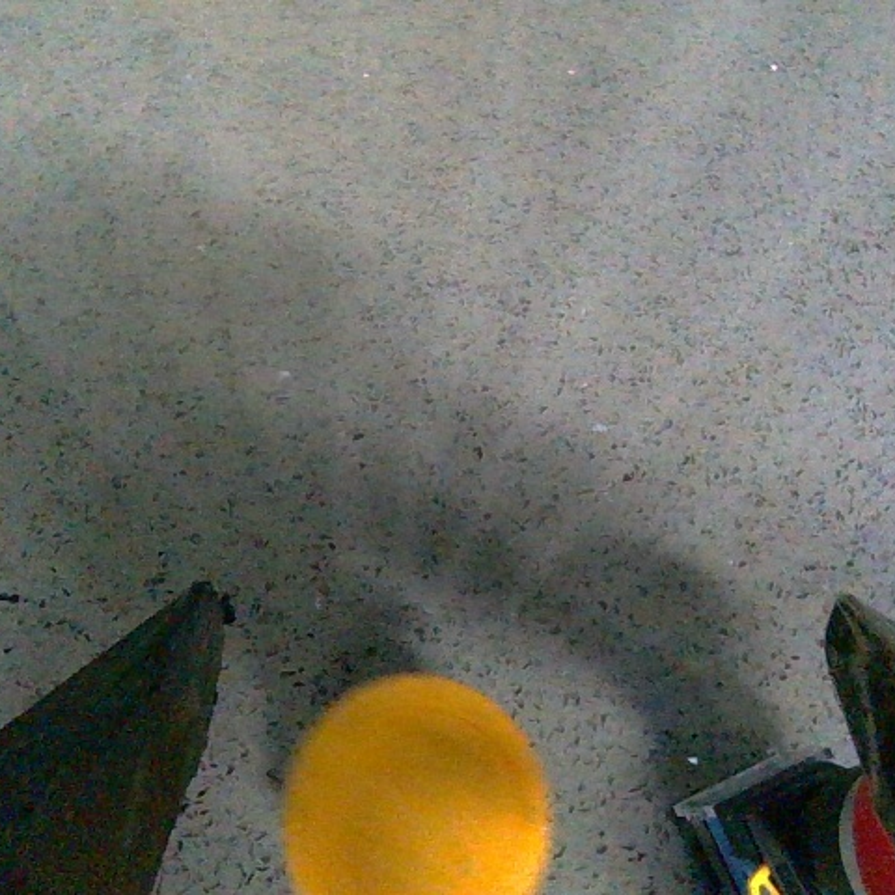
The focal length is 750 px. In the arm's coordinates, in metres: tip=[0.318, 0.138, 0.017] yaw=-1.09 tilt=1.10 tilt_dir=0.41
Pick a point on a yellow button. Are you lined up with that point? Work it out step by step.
Yellow button: at (416, 784)
Spot straight below the gripper: (430, 744)
Gap right in the image: about -0.012 m
Gap up in the image: about -0.020 m
Image right, in the arm's axes = (cos(yaw), sin(yaw)) = (cos(-1.09), sin(-1.09)) = (0.462, -0.887)
Image up, in the arm's axes = (-sin(yaw), cos(yaw)) = (0.887, 0.462)
Move = gap right * image right + gap up * image up = -0.012 * (0.462, -0.887) + (-0.020) * (0.887, 0.462) = (-0.023, 0.001) m
Goal = tip + move = (0.318, 0.138) + (-0.023, 0.001) = (0.295, 0.139) m
Length of the move = sqrt((-0.023)^2 + 0.001^2) = 0.023 m
Lined up (within 0.02 m)? 0.023 >= 0.02, so no
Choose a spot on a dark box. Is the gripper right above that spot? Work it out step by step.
Dark box: at (780, 830)
Spot straight below the gripper: (430, 744)
Gap right in the image: about 0.063 m
Gap up in the image: about -0.020 m
Image right, in the arm's axes = (cos(yaw), sin(yaw)) = (cos(-1.09), sin(-1.09)) = (0.462, -0.887)
Image up, in the arm's axes = (-sin(yaw), cos(yaw)) = (0.887, 0.462)
Move = gap right * image right + gap up * image up = 0.063 * (0.462, -0.887) + (-0.020) * (0.887, 0.462) = (0.011, -0.065) m
Goal = tip + move = (0.318, 0.138) + (0.011, -0.065) = (0.329, 0.073) m
Length of the move = sqrt(0.011^2 + (-0.065)^2) = 0.066 m
Lined up (within 0.02 m)? 0.066 >= 0.02, so no
